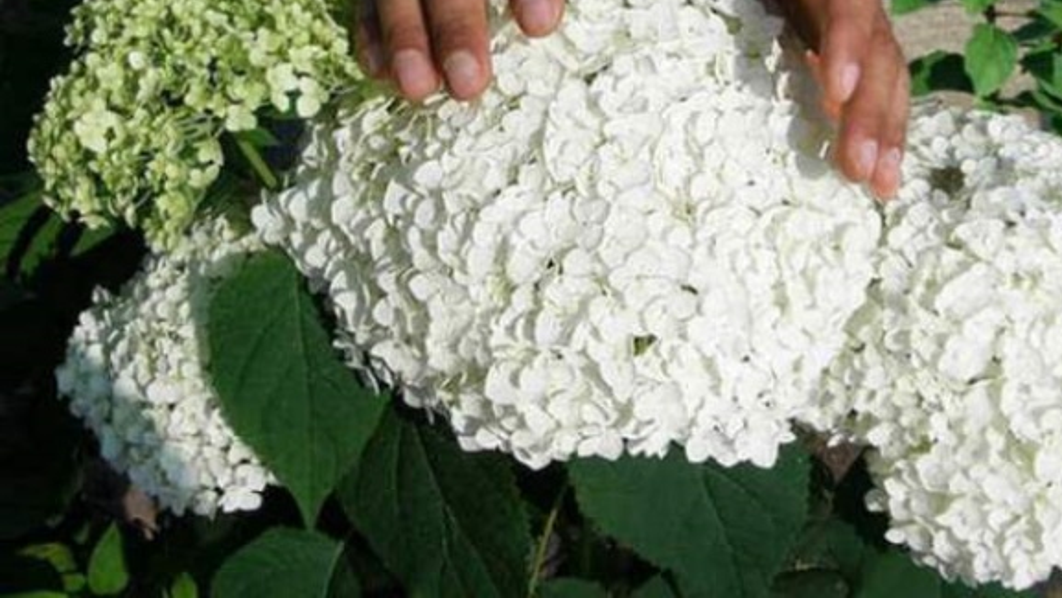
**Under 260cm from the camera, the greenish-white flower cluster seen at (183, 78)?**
yes

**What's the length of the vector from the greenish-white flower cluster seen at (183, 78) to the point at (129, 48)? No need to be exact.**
~3cm

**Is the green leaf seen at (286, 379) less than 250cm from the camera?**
yes

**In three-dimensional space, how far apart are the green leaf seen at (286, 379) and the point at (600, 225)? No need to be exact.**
~18cm

